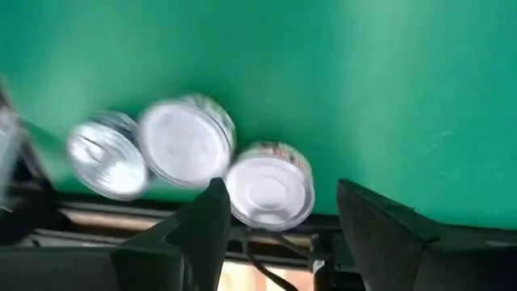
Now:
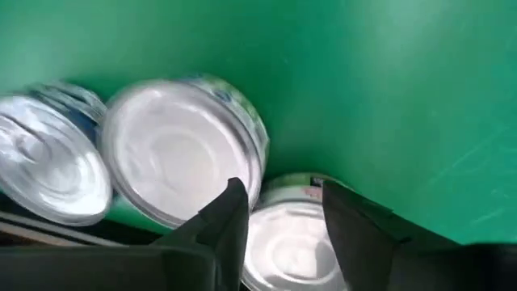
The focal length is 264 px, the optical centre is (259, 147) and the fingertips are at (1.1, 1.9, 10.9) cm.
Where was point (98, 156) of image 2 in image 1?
[138, 153]
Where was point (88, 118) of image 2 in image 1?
[129, 132]
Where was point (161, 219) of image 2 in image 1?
[180, 184]
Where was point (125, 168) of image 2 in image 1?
[154, 157]
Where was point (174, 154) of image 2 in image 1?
[181, 144]
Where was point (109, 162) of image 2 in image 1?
[144, 155]
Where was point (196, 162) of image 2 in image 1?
[194, 147]
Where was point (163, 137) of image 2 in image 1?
[174, 135]
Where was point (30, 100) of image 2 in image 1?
[94, 126]
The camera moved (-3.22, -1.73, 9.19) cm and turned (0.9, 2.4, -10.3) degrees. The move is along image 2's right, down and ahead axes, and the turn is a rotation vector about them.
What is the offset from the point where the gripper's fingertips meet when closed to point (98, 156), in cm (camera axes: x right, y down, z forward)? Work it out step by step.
Same point in image 1: (138, 153)
Lens distortion: small
With the camera's turn undone = (138, 153) rotated by (-0.9, -2.4, 10.3) degrees = (125, 134)
Disparity in x = 125 - 98 = 27 px
Pixels from centre = 125 - 259 = -134 px
Depth = (focal length * move right - pixels from centre * move ahead) / disparity = (264 * (-3.22) - (-134) * 9.19) / 27 = (-850.08 - (-1231.46)) / 27 = 381.38 / 27 = 14.1 cm
Right of the camera = (x - centre x) * depth / focal length = (98 - 259) * 14.1 / 264 = -8.6 cm
Down from the camera = (y - centre y) * depth / focal length = (156 - 147) * 14.1 / 264 = 0.5 cm
Offset = (right, down, depth) - fingertips = (-8.6, 0.5, 14.1) - (1.1, 1.9, 10.9) = (-9.7, -1.4, 3.2) cm
Would the fingertips close on that exact spot? no
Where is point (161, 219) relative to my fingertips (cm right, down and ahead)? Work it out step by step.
Same point in image 1: (180, 184)
Lens distortion: small
With the camera's turn undone = (180, 184) rotated by (-0.9, -2.4, 10.3) degrees = (162, 173)
Disparity in y = 173 - 219 = -46 px
Pixels from centre = 173 - 147 = 26 px
Depth = (focal length * move down - pixels from centre * move ahead) / disparity = (264 * (-1.73) - 26 * 9.19) / (-46) = (-456.72 - 238.94) / (-46) = -695.66 / (-46) = 15.1 cm
Right of the camera = (x - centre x) * depth / focal length = (161 - 259) * 15.1 / 264 = -5.6 cm
Down from the camera = (y - centre y) * depth / focal length = (219 - 147) * 15.1 / 264 = 4.1 cm
Offset = (right, down, depth) - fingertips = (-5.6, 4.1, 15.1) - (1.1, 1.9, 10.9) = (-6.7, 2.2, 4.2) cm
Would the fingertips close on that exact spot? no
